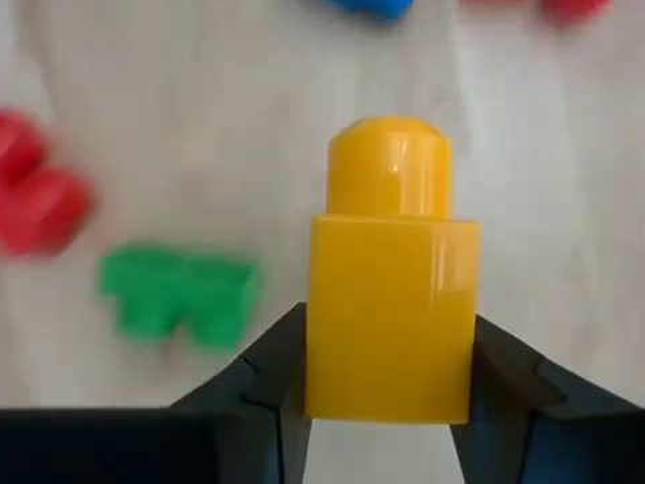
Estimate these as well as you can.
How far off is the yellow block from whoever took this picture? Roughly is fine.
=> 80 millimetres
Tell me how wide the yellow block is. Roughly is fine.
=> 30 millimetres
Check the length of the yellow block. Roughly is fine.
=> 58 millimetres
